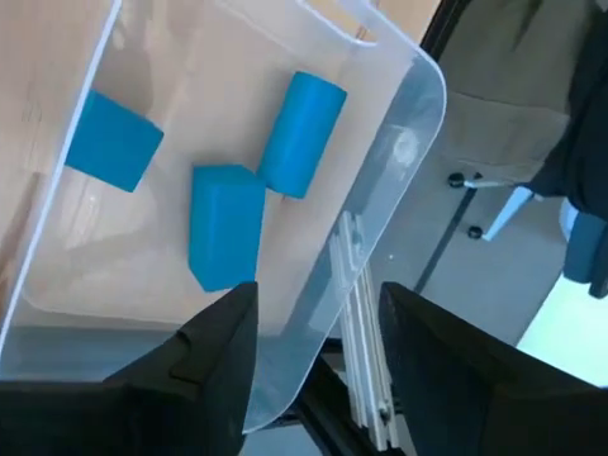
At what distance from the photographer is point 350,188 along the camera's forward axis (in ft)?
1.01

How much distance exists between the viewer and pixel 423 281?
194.7 cm

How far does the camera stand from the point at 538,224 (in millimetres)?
2229

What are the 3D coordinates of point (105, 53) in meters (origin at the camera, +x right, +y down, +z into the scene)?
(-0.091, -0.080, 0.185)

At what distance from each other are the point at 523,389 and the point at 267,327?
26.3 cm

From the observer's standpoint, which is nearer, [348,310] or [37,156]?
[37,156]

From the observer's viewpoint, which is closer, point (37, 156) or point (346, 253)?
point (37, 156)

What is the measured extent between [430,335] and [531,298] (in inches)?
112.68

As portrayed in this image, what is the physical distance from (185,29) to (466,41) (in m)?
0.41

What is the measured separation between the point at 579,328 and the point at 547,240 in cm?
49.9

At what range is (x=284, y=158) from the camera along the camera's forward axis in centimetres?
22.6

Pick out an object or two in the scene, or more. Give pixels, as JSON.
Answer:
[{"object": "clear bin", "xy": [386, 141]}]

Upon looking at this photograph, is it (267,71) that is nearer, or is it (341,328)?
(267,71)

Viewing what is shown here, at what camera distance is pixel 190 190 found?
0.24m

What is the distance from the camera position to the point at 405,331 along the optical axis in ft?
0.29

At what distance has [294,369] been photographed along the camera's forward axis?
0.843 feet

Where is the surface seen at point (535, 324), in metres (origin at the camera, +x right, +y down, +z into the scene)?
(1.348, 0.567, 2.430)

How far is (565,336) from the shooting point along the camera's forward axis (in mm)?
2300
